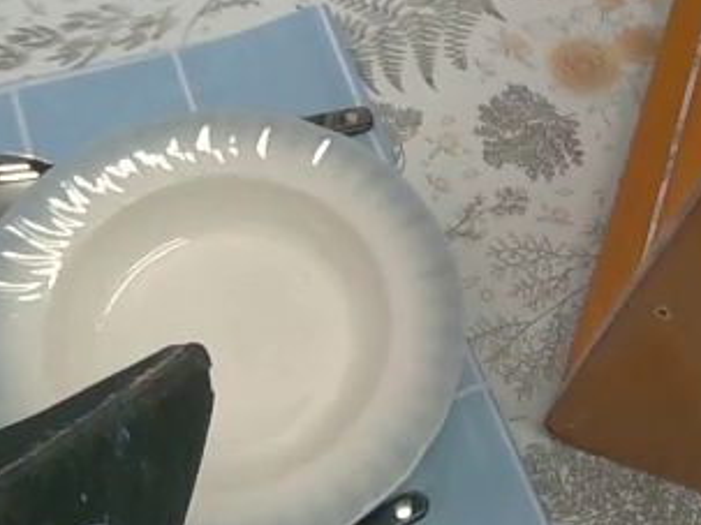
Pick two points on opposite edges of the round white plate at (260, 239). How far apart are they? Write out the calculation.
Real size: about 20.7 cm
Opposite edges: (26, 196), (420, 456)
Size in pixels = sqrt((420 - 26)^2 + (456 - 196)^2) = 472 px
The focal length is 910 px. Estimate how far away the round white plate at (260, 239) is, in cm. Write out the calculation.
Depth = focal length * real size / size in pixels = 910 * 20.7 / 472 = 39.9 cm
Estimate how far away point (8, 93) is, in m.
0.463
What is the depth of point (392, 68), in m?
0.505
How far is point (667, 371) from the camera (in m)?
0.321
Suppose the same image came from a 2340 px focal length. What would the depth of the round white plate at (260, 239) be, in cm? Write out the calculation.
Depth = focal length * real size / size in pixels = 2340 * 20.7 / 472 = 102.6 cm
